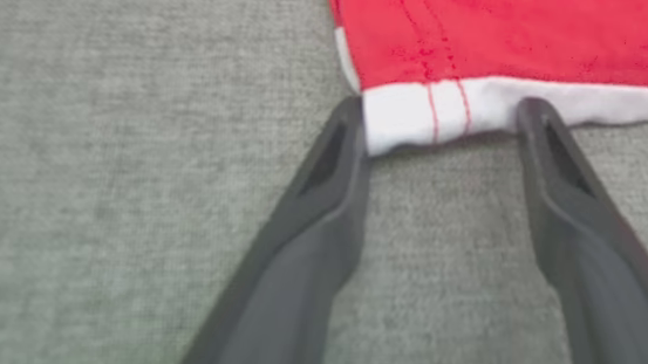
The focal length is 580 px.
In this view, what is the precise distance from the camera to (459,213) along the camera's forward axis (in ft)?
0.331

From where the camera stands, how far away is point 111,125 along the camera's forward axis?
0.357 feet

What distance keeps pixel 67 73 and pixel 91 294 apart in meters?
0.040

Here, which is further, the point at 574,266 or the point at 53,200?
the point at 53,200

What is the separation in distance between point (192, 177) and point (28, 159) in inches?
1.03

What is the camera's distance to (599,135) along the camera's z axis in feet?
0.351

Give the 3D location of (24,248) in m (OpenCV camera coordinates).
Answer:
(-0.044, 0.009, 0.102)

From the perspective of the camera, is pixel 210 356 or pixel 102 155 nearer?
pixel 210 356

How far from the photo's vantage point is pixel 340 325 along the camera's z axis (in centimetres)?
9.6

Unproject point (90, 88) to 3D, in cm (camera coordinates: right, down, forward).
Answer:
(-4.0, -1.7, 11.2)

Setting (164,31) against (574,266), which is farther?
(164,31)

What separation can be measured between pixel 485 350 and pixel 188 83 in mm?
69

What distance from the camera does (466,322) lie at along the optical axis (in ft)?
0.311

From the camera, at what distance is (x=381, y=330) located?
0.095 metres

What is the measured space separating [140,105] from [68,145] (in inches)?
0.49

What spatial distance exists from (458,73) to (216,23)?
0.159ft

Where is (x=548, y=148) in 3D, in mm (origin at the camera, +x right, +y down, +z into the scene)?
(36, -5, 90)

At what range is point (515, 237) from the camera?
0.324 ft

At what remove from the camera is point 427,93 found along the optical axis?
106 mm

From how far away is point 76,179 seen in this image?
0.105 metres
